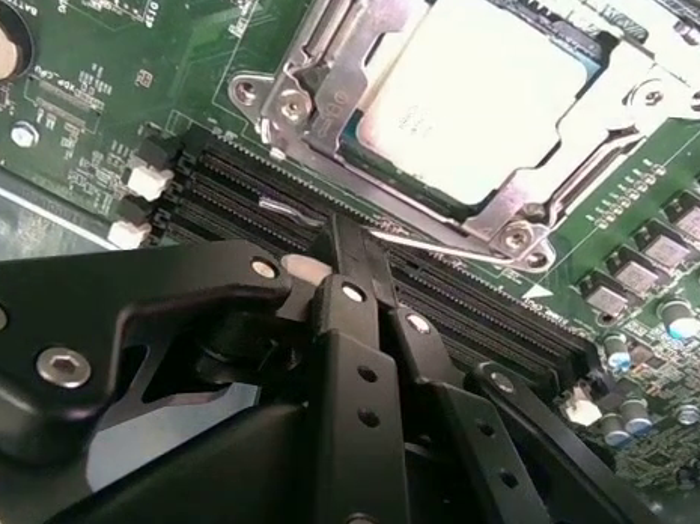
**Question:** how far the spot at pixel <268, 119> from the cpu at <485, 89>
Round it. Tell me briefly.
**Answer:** Close to 5 centimeters.

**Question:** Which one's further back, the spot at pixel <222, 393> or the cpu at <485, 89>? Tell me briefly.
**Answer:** The cpu at <485, 89>.

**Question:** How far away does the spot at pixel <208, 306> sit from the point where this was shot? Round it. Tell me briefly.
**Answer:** 10 centimeters.

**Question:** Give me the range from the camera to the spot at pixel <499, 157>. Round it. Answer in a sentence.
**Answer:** The camera is 15 centimeters from the spot at pixel <499, 157>.

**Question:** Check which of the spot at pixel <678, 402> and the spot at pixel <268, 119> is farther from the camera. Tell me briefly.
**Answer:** The spot at pixel <678, 402>, I'd say.

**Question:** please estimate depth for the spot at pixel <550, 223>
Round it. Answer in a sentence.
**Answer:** That's 16 centimeters.

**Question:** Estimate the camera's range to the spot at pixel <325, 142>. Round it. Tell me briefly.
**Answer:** Roughly 15 centimeters from the viewpoint.

